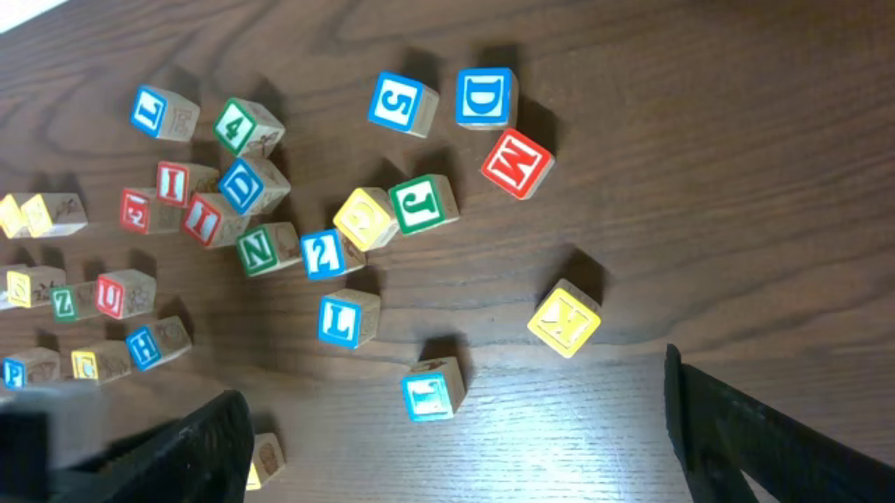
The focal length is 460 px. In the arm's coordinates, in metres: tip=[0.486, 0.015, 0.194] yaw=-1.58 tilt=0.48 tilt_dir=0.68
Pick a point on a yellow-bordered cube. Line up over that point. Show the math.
Yellow-bordered cube: at (365, 221)
Spot straight below the gripper: (545, 285)
Gap right in the picture ≈ -0.108 m
Gap up in the picture ≈ 0.039 m
Picture right, in the arm's axes = (cos(yaw), sin(yaw)) = (cos(-1.58), sin(-1.58)) = (-0.009, -1.000)
Picture up, in the arm's axes = (-sin(yaw), cos(yaw)) = (1.000, -0.009)
Move = gap right · picture right + gap up · picture up = -0.108 · (-0.009, -1.000) + 0.039 · (1.000, -0.009) = (0.040, 0.108) m
Target = tip + move = (0.486, 0.015) + (0.040, 0.108) = (0.526, 0.123) m
Length of the move = √(0.040² + 0.108²) = 0.115 m
Lined up before the move (within 0.02 m)? 0.115 ≥ 0.02, so no
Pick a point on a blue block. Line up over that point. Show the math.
Blue block: at (150, 104)
Spot straight below the gripper: (545, 285)
Gap right in the picture ≈ -0.285 m
Gap up in the picture ≈ 0.125 m
Picture right, in the arm's axes = (cos(yaw), sin(yaw)) = (cos(-1.58), sin(-1.58)) = (-0.009, -1.000)
Picture up, in the arm's axes = (-sin(yaw), cos(yaw)) = (1.000, -0.009)
Move = gap right · picture right + gap up · picture up = -0.285 · (-0.009, -1.000) + 0.125 · (1.000, -0.009) = (0.128, 0.284) m
Target = tip + move = (0.486, 0.015) + (0.128, 0.284) = (0.614, 0.299) m
Length of the move = √(0.128² + 0.284²) = 0.312 m
Lined up before the move (within 0.02 m)? 0.312 ≥ 0.02, so no
